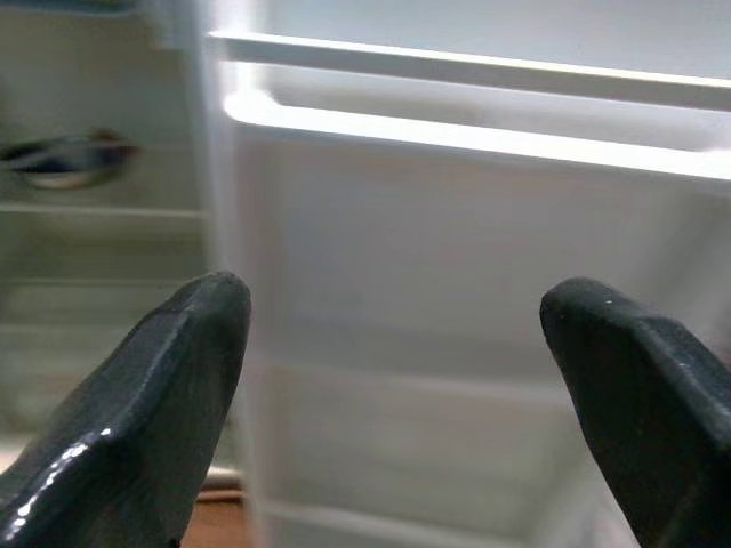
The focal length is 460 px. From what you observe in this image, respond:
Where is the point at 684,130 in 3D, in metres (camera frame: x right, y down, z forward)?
(0.196, -0.085, 0.282)

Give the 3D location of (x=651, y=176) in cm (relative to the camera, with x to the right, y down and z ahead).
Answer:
(16.8, -5.4, 26.9)

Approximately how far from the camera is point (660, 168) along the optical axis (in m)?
0.27

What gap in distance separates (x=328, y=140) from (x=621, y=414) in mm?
238

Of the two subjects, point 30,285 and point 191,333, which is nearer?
point 191,333

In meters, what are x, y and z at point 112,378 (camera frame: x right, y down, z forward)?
(-0.033, 0.015, 0.061)

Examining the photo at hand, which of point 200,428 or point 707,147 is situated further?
point 707,147

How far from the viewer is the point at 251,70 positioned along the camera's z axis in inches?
10.92

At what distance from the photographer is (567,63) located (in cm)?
28.6

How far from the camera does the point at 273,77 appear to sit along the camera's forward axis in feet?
0.96

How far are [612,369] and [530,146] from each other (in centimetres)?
21.7

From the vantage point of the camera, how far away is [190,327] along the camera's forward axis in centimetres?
7.0

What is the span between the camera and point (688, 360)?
0.210 feet

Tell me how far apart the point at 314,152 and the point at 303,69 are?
2.05 inches

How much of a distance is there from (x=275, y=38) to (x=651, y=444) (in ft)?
0.87

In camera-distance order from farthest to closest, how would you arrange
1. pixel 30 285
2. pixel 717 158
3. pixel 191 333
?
pixel 30 285 > pixel 717 158 > pixel 191 333

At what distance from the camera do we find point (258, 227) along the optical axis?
321 mm

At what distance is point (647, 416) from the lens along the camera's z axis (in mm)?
68

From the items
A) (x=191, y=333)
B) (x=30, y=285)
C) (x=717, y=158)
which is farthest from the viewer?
(x=30, y=285)

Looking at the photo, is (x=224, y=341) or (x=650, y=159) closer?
(x=224, y=341)

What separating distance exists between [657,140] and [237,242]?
11.17 inches

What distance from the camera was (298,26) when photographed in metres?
0.30
